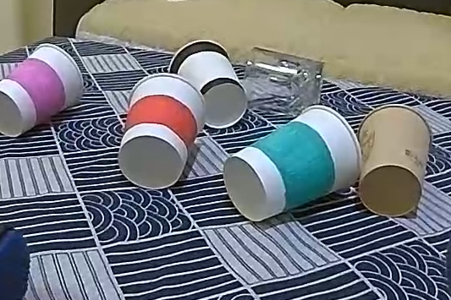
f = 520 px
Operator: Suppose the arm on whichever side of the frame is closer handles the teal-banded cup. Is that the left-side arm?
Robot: No
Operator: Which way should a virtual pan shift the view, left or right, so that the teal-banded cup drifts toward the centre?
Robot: Right
